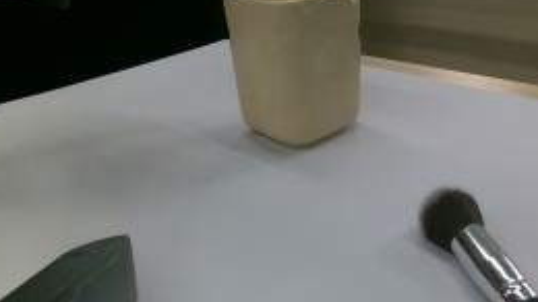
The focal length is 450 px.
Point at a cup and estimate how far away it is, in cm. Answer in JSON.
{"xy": [296, 61], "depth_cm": 31.1}
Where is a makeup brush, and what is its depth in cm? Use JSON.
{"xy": [495, 274], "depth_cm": 20.1}
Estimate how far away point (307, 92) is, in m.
0.33
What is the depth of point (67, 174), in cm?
34.8
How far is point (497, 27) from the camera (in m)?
1.39
